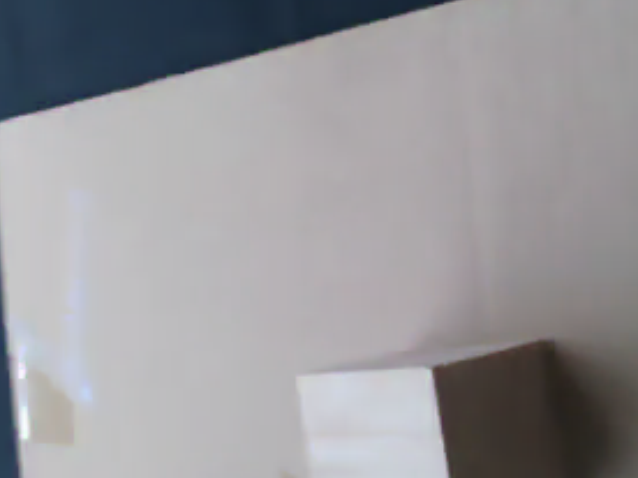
Of the spot at (211, 340) and the block seen at (428, 439), which has the smaller depth?
=> the block seen at (428, 439)
Of the spot at (285, 81) and the spot at (35, 421), which has the smaller depth?
=> the spot at (285, 81)
Of the spot at (153, 38) and the spot at (537, 407), which has the smaller depth?
=> the spot at (537, 407)
Of the spot at (384, 54) and the spot at (144, 121), which has the smaller depth?
=> the spot at (384, 54)
What's the distance between the spot at (144, 121) and the block seen at (428, 439)?
=> 22.0 centimeters
distance from the spot at (35, 421) to the spot at (384, 54)?
=> 27.5 centimeters
